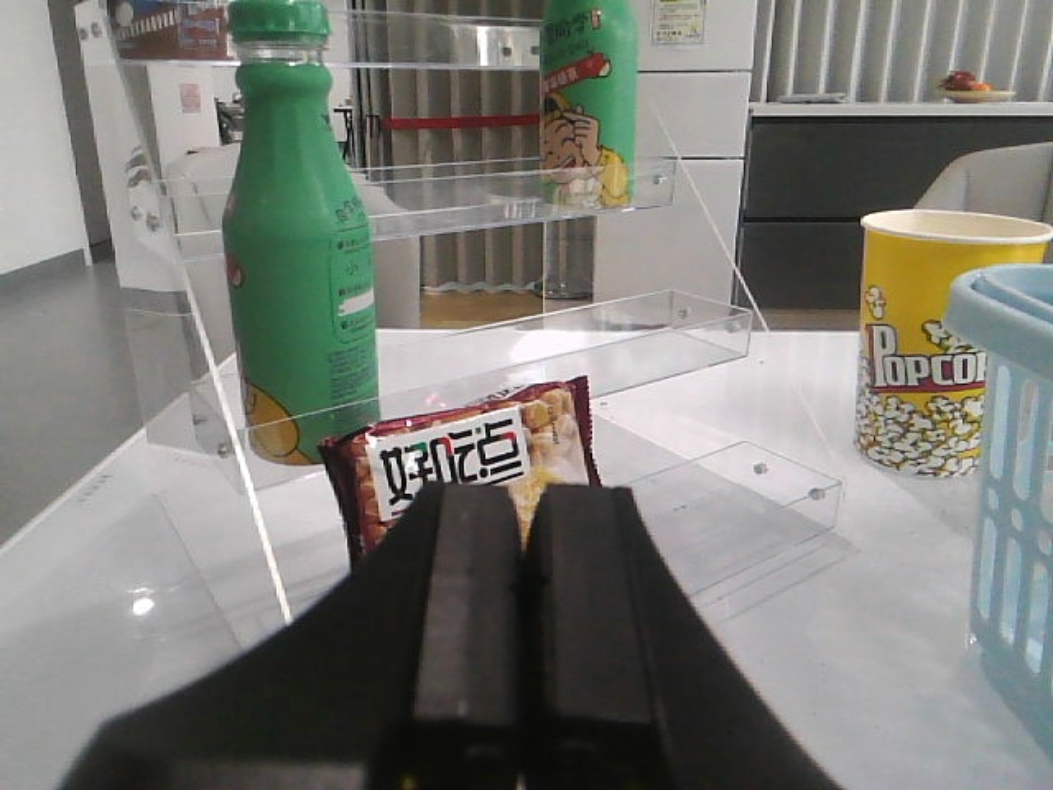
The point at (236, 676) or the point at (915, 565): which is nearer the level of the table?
The point at (915, 565).
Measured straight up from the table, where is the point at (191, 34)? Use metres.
Roughly 0.297 metres.
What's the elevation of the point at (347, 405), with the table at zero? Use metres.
Roughly 0.130 metres.
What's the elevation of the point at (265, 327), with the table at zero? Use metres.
Roughly 0.168 metres.
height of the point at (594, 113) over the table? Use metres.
Roughly 0.254 metres.
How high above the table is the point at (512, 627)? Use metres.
Roughly 0.218 metres.
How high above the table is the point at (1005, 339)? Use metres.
Roughly 0.176 metres.
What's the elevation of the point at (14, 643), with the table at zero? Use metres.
Roughly 0.000 metres.
